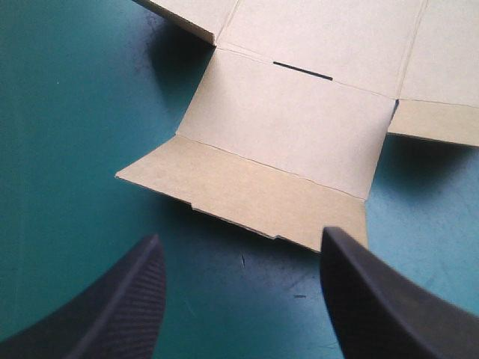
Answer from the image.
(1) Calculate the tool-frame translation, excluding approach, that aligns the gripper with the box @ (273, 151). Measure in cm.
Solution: right 3.3 centimetres / down 3.7 centimetres
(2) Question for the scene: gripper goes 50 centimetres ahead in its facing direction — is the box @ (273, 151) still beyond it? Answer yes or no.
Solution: no
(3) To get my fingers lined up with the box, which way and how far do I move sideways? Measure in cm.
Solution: right 3.3 centimetres
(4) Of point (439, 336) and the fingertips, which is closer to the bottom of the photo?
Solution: point (439, 336)
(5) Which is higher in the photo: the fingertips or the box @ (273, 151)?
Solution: the box @ (273, 151)
